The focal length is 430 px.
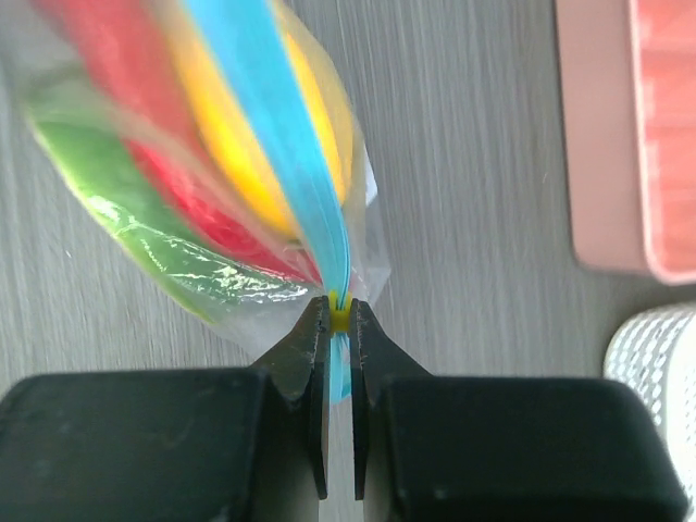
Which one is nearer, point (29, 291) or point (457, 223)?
point (29, 291)

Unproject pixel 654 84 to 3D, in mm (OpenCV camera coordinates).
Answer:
(290, -168, 401)

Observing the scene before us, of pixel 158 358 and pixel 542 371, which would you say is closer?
pixel 158 358

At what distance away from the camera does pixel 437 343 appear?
34.8 cm

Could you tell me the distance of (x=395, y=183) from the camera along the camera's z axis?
339mm

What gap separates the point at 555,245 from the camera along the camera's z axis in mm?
378

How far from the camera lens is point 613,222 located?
12.99 inches

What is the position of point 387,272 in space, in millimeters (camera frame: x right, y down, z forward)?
(30, 9, 337)

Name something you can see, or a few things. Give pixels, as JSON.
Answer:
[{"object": "light-blue zipper", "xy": [277, 131]}]

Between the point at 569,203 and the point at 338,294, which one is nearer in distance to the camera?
the point at 338,294

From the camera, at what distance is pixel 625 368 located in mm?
355

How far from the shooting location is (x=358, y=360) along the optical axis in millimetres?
90

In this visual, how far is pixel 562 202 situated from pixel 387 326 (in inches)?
7.76

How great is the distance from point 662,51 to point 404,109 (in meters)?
0.261

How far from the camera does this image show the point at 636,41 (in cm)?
29.9

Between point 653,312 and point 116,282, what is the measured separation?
1.430 ft

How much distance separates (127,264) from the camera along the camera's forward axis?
11.37 inches

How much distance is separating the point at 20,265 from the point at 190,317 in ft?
0.364
